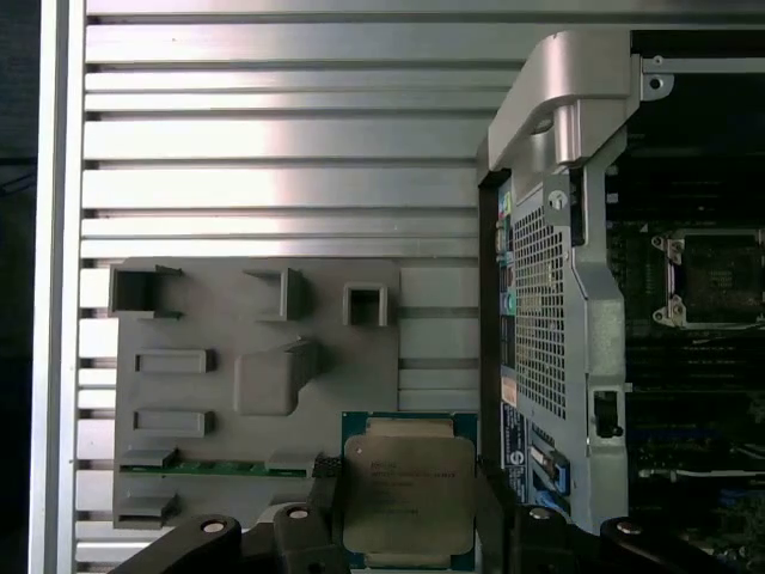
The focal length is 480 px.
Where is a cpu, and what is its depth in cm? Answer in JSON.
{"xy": [407, 496], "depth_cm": 15.2}
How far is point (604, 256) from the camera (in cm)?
21.8
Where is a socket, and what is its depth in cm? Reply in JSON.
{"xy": [717, 278], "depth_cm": 34.9}
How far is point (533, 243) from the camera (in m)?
0.276
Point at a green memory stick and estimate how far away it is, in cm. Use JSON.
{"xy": [226, 468], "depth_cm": 35.0}
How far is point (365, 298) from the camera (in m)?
0.350
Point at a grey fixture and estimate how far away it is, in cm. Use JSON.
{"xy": [258, 383], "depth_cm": 22.7}
